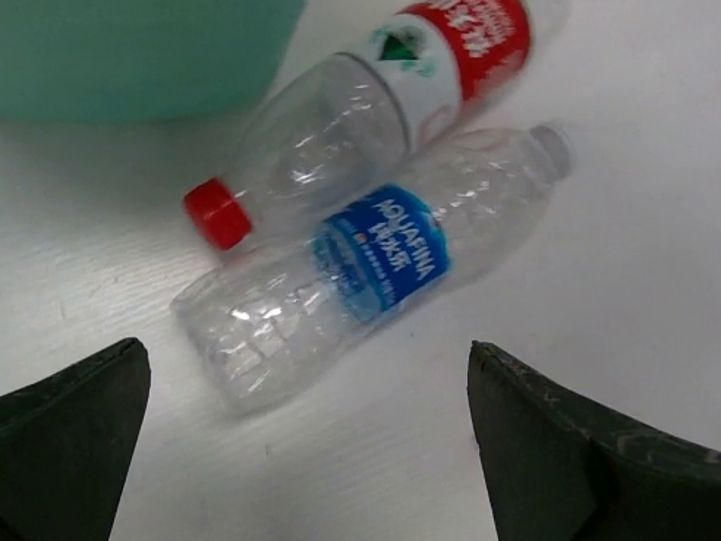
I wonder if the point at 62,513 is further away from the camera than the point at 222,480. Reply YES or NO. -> NO.
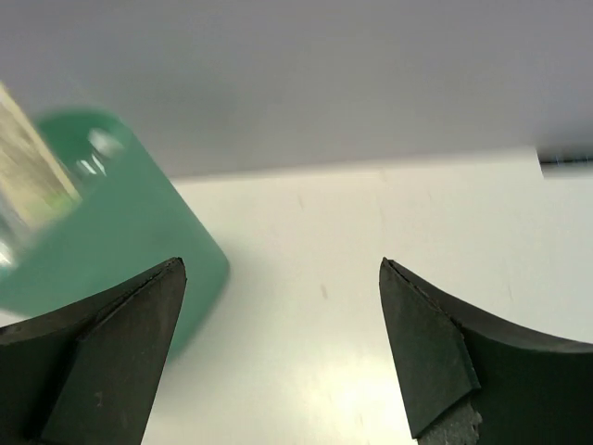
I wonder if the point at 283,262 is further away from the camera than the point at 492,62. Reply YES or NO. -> YES.
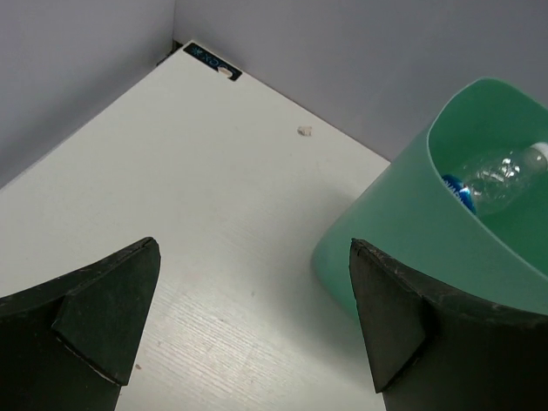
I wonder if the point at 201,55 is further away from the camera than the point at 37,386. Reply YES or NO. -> YES.
